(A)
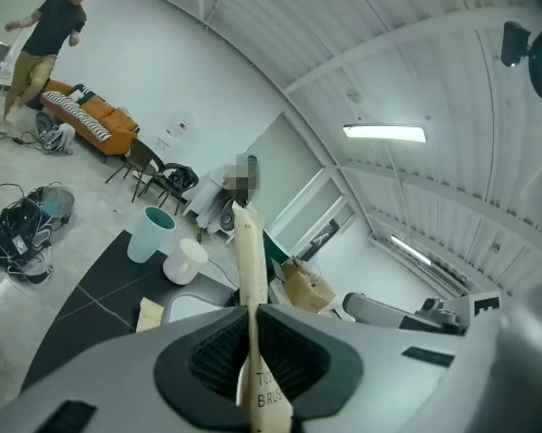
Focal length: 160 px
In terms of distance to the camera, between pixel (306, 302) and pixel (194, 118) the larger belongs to pixel (306, 302).
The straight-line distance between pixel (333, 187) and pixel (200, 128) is 308 centimetres.
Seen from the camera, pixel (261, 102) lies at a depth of 252 centimetres.
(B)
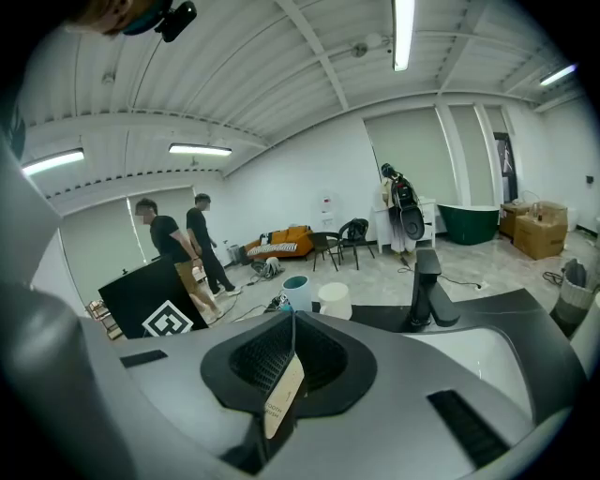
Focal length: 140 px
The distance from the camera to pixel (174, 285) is 51 centimetres.
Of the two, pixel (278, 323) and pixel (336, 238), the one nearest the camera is pixel (278, 323).
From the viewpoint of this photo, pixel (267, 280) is 241 centimetres away.
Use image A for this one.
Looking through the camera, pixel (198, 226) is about 236 centimetres away.
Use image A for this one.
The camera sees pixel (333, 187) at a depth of 386 centimetres.
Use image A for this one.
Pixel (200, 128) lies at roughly 231 centimetres from the camera.
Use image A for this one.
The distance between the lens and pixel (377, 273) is 438 centimetres.
